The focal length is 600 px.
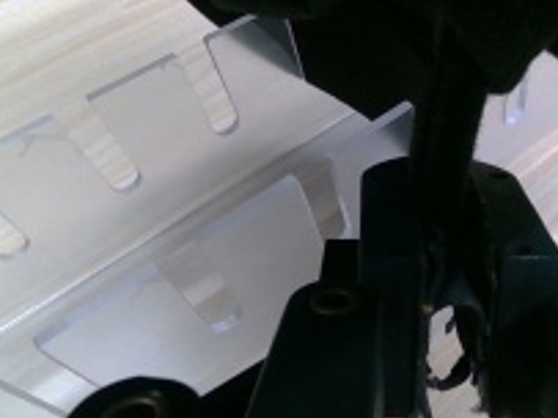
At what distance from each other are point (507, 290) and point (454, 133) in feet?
0.074

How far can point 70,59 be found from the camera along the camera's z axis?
30.9cm

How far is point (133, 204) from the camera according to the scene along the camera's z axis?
0.213 metres

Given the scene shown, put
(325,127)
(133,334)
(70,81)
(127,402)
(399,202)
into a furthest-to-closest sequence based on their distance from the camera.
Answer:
(70,81) > (325,127) > (133,334) > (399,202) > (127,402)

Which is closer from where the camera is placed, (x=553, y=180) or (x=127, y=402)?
(x=127, y=402)

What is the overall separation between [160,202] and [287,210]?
7.8 centimetres

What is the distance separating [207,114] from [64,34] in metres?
0.147

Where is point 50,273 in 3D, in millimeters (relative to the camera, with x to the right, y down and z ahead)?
(-74, 21, 215)

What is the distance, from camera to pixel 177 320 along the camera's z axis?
158 mm

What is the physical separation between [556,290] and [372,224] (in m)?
0.027

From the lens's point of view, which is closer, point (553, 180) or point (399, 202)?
point (399, 202)

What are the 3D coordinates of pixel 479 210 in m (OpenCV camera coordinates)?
(0.030, 0.000, 0.087)

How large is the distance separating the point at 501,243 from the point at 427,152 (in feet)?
0.056

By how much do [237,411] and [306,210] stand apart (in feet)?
0.309

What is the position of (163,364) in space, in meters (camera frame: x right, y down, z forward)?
(-0.029, 0.041, 0.167)

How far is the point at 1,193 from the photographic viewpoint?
0.183m

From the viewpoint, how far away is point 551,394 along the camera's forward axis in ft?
0.248

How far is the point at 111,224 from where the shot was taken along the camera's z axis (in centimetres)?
21.4

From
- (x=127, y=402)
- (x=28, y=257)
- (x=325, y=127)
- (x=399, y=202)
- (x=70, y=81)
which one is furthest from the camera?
(x=70, y=81)

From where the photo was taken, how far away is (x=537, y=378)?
78mm

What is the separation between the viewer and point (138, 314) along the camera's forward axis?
0.147 metres

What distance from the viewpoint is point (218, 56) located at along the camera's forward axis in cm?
19.2

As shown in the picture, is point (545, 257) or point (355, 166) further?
point (355, 166)
